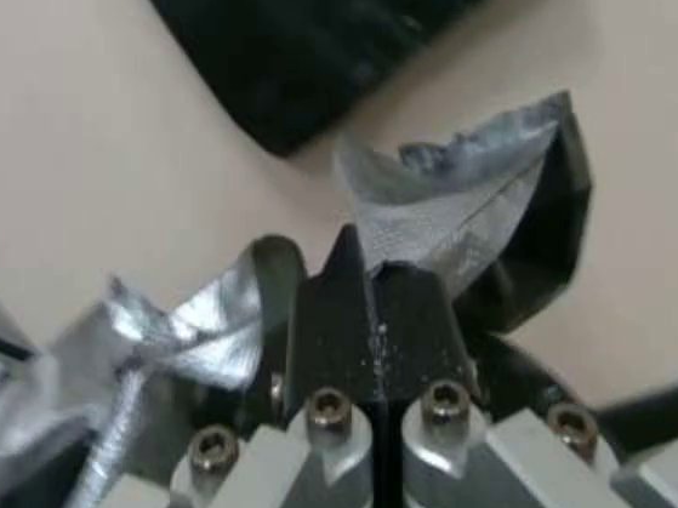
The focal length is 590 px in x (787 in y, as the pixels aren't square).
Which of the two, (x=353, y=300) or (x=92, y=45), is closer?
(x=353, y=300)

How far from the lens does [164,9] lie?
46.5 cm

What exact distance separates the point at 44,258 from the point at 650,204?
65.4 centimetres

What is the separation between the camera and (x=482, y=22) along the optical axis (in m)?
0.476

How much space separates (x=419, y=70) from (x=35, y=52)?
1.215ft

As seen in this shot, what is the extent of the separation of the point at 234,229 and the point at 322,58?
0.210m

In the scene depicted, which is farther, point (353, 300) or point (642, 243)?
point (642, 243)

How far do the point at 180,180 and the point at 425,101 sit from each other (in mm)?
257

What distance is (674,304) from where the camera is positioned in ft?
1.916

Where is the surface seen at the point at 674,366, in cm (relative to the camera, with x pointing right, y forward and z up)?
(34.3, 62.2, -8.6)

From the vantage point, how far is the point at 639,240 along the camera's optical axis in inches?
21.86

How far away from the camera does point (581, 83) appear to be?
489 mm

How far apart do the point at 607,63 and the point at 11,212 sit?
2.081 ft

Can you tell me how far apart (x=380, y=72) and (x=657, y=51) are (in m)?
0.219

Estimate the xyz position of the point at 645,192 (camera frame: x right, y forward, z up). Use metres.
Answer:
(0.270, 0.529, 0.041)

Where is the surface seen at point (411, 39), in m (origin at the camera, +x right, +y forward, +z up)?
(0.055, 0.452, 0.124)

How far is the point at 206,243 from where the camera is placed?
25.19 inches

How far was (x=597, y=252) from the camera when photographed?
0.566m

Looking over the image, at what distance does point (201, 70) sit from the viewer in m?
0.488

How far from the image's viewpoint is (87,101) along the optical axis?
0.574 m
